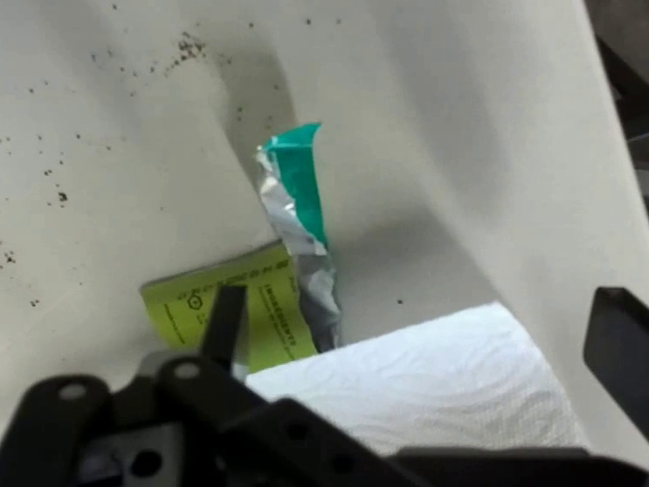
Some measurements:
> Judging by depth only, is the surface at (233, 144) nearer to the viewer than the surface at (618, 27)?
Yes.
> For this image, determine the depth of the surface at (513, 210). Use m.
0.187
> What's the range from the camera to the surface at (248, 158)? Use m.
0.201
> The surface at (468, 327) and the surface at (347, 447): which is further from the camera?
surface at (468, 327)
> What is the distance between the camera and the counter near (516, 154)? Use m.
0.180
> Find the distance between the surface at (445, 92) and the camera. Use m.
0.178
